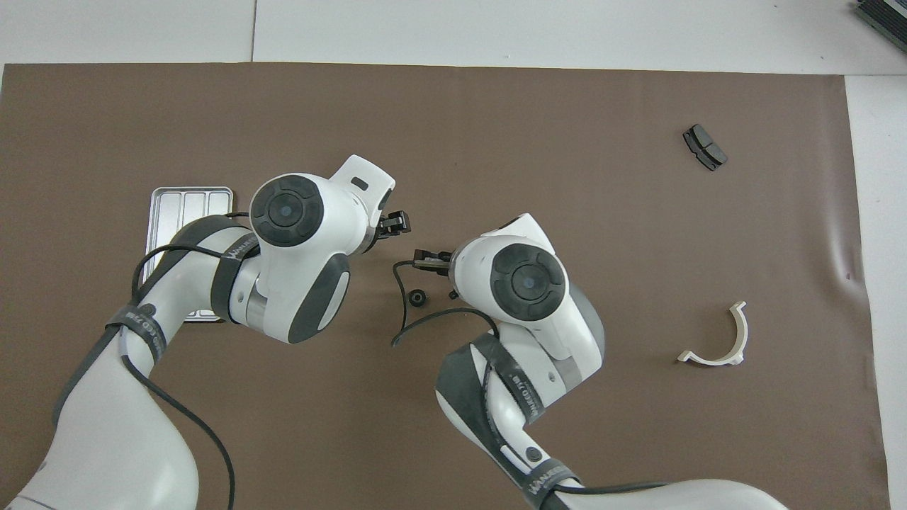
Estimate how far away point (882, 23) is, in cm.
93.8
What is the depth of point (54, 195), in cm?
88.9
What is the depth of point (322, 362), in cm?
85.3
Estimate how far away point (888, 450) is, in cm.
84.4
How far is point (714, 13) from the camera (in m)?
0.961
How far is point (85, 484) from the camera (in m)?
0.331
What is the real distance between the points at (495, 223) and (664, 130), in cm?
36.7
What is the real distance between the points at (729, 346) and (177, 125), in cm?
108.3
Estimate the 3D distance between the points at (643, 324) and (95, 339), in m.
0.967
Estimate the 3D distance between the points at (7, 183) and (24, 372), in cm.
34.6
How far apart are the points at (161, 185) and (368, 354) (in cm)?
49.1
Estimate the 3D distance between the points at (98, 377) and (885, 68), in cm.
133.0
